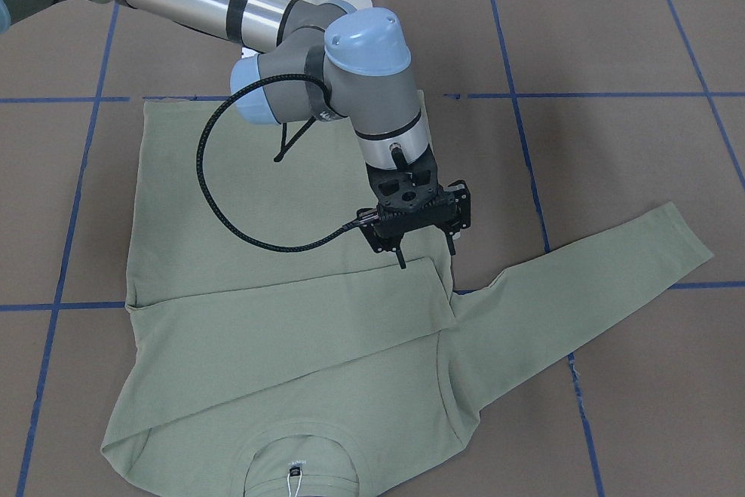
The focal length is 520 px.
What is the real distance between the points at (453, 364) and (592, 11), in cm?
84.4
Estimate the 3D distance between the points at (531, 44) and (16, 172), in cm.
101.5
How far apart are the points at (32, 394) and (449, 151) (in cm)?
78.0
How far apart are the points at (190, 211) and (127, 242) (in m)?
0.113
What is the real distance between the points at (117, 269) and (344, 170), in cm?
41.5
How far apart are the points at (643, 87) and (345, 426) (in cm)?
88.5
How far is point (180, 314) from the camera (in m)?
0.806
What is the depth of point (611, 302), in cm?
85.1
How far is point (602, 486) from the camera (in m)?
0.735
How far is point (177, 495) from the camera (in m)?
0.703
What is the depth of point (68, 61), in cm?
100.9
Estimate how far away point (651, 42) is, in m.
1.103
